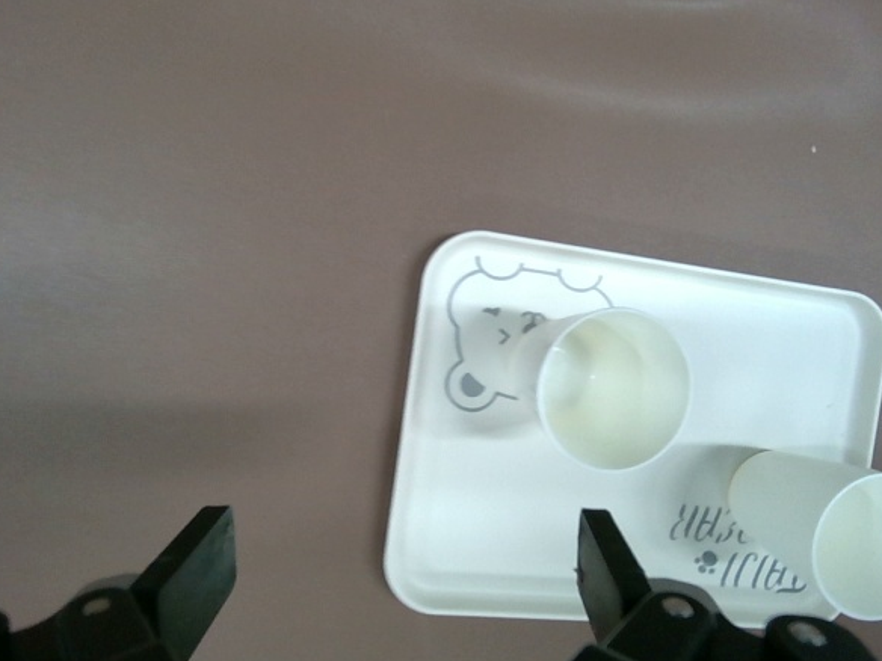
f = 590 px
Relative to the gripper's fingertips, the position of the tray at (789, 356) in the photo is higher.
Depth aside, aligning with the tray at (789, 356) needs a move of 0.233 m right and 0.019 m up.
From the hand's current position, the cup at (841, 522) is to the right.
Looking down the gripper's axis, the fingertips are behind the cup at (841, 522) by 0.159 m.
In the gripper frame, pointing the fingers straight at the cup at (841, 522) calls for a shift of 0.236 m right and 0.067 m down.
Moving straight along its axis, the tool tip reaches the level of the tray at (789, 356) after 0.213 m.
